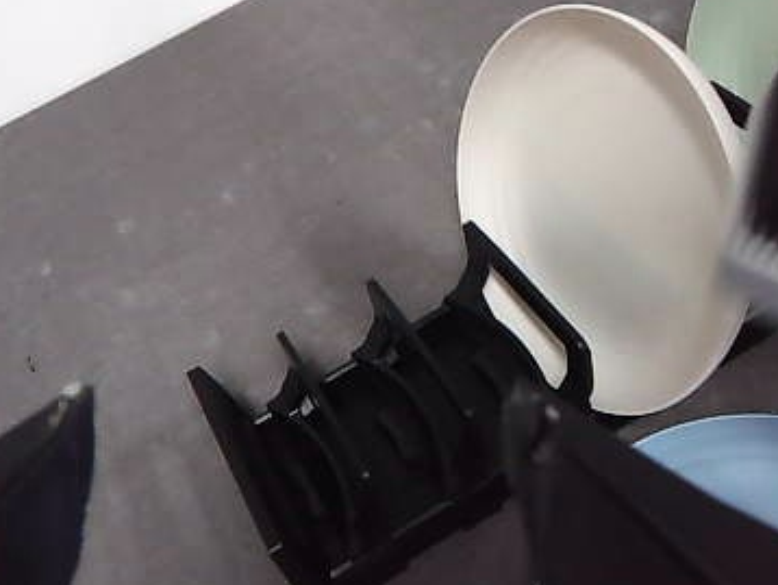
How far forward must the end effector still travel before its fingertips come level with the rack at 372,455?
About 337mm.
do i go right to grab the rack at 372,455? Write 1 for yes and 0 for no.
1
